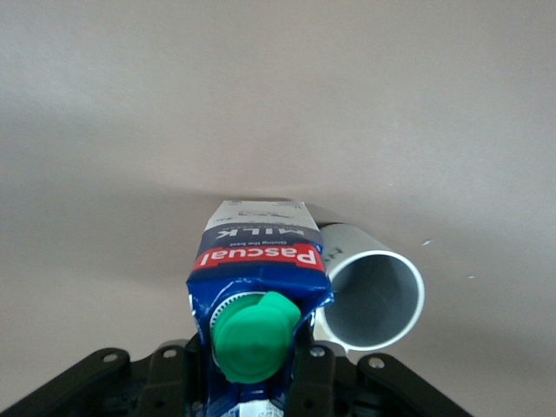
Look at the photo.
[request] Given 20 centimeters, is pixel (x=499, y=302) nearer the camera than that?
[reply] No
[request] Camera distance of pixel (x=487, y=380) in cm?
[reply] Approx. 39.9 centimeters
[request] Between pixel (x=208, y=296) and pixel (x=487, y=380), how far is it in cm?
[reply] Approx. 42.2 centimeters
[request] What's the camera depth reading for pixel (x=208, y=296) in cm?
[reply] Approx. 12.8 centimeters
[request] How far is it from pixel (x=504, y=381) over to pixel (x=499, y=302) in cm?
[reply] Approx. 10.7 centimeters
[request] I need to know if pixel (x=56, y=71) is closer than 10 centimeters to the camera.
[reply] No
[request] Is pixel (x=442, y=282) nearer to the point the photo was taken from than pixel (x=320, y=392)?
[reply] No
